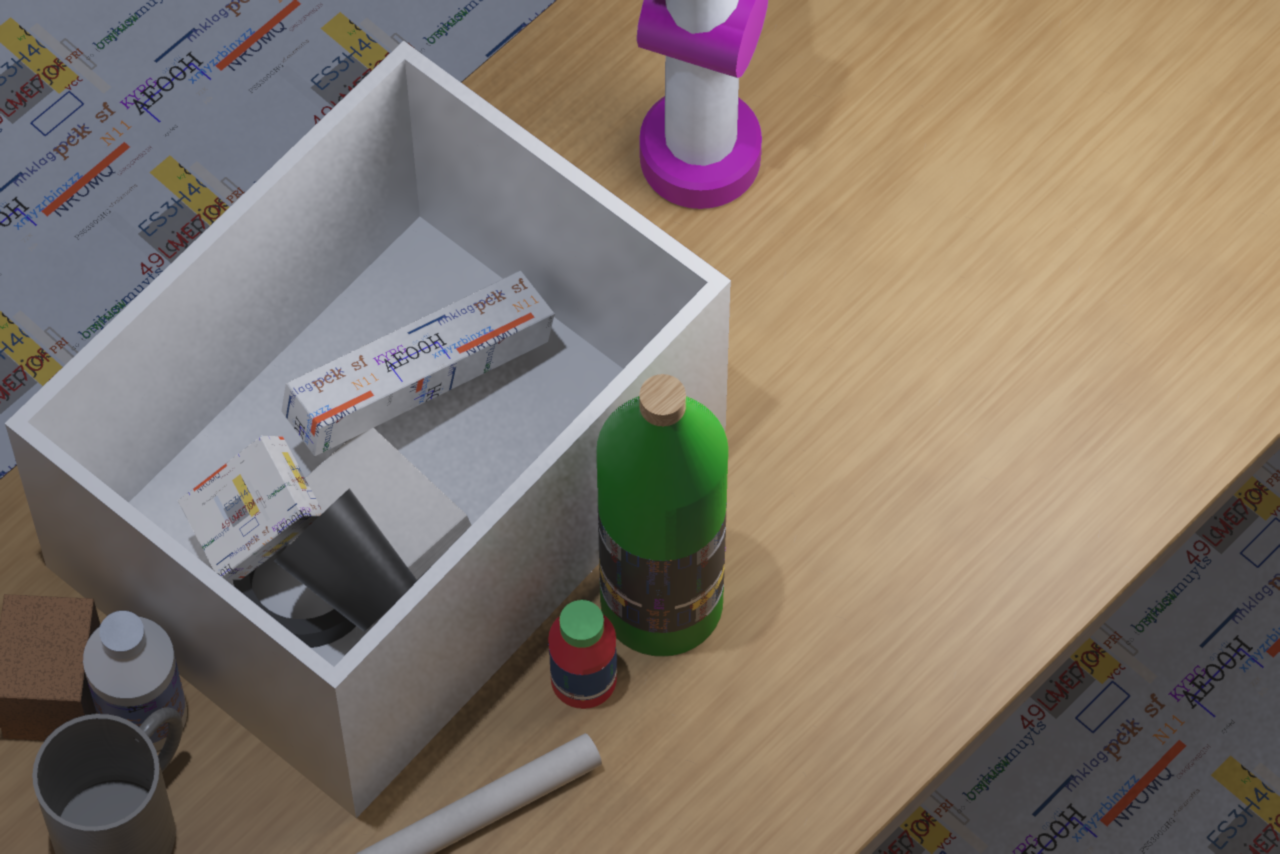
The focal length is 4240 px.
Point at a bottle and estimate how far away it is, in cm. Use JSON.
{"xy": [133, 671], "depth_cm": 287.4}
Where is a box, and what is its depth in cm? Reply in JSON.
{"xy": [250, 507], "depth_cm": 295.1}
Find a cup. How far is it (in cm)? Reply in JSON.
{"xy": [348, 562], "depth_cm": 289.6}
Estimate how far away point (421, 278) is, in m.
3.143
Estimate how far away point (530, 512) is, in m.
2.850
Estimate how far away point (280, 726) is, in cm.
290.9
